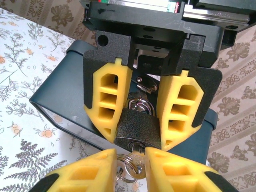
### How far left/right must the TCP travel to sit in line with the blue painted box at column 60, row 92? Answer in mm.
left by 59

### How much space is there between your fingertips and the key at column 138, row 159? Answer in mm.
9

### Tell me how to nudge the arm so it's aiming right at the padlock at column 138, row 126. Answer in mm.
right by 5, up by 9

